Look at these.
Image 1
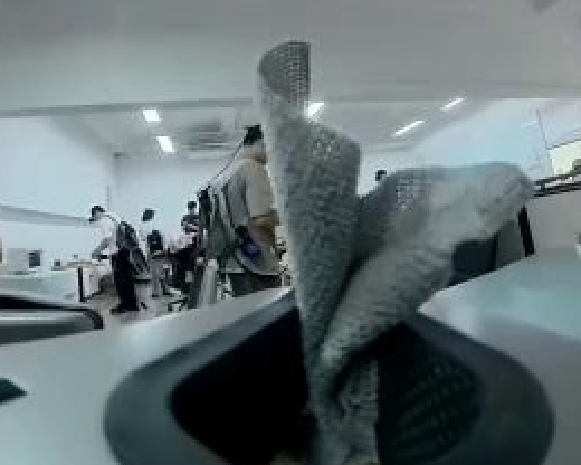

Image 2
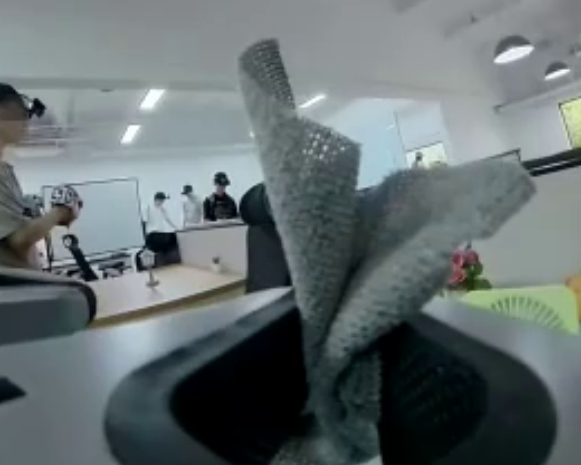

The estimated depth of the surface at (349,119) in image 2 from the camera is 5.95 m.
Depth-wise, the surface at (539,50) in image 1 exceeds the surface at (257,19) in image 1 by 0.74 m.
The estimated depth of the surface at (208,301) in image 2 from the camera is 1.52 m.
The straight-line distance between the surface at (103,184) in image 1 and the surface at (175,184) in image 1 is 1.45 m.
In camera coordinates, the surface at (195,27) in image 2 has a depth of 2.46 m.
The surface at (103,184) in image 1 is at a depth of 6.33 m.
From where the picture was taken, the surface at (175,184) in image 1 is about 6.40 m away.
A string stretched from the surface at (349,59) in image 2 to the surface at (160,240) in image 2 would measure 2.76 m.
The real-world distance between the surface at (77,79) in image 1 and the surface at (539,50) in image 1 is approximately 5.49 m.
